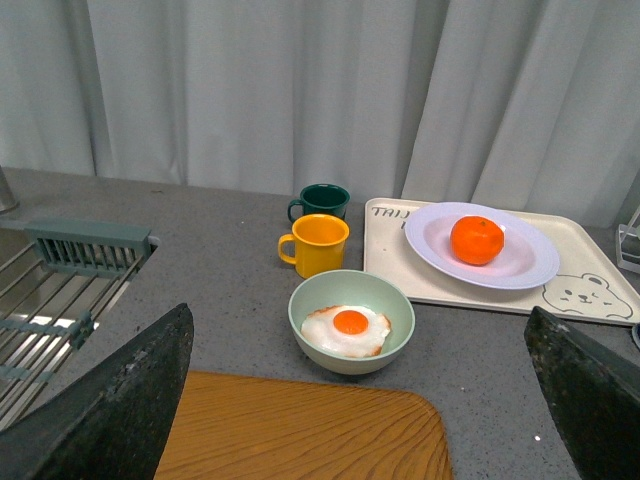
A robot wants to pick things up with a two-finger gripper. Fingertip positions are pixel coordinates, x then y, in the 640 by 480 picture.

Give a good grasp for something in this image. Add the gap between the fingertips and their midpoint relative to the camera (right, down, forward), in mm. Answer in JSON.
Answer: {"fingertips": [[446, 234], [506, 249]], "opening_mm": 86, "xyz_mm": [232, -6, 588]}

